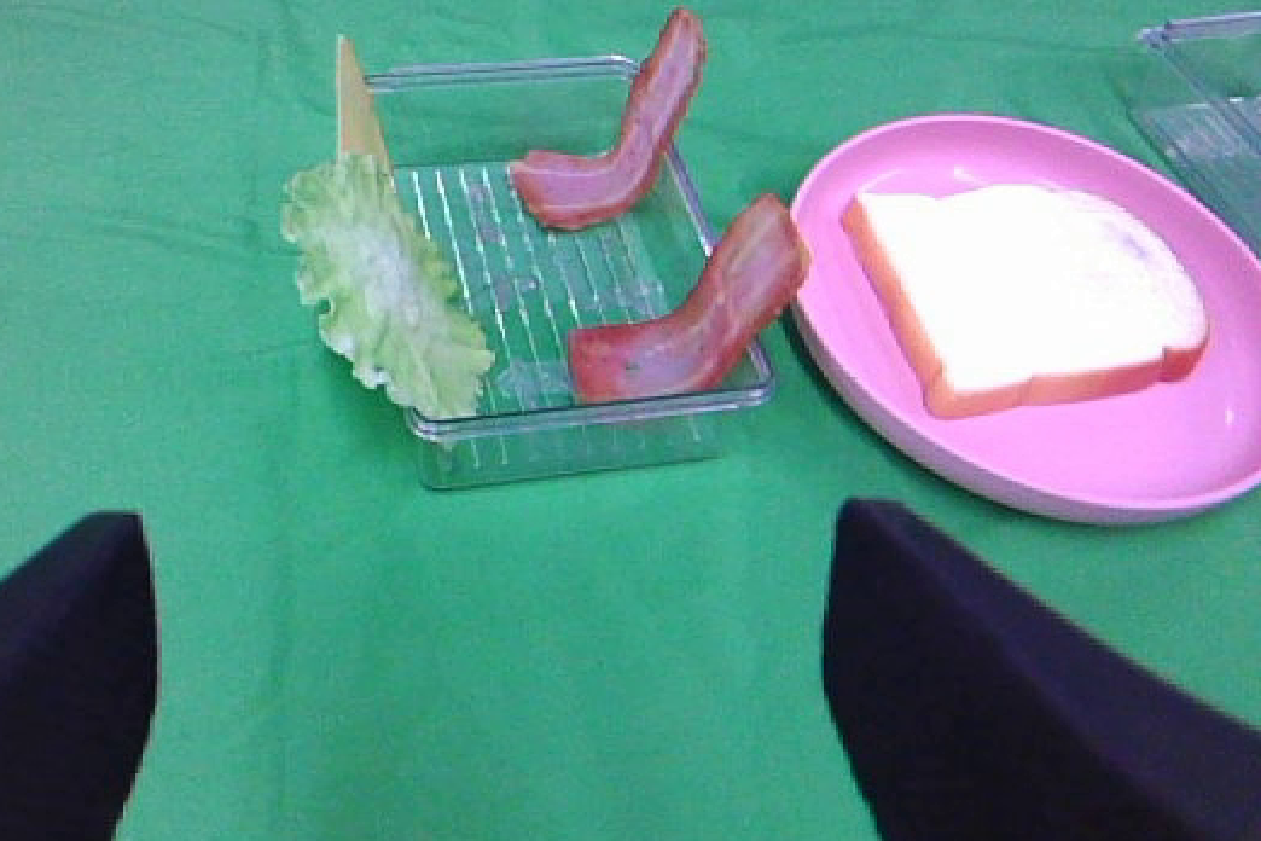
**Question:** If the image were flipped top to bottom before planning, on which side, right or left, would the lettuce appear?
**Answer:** Left

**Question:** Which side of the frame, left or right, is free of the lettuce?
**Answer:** Right

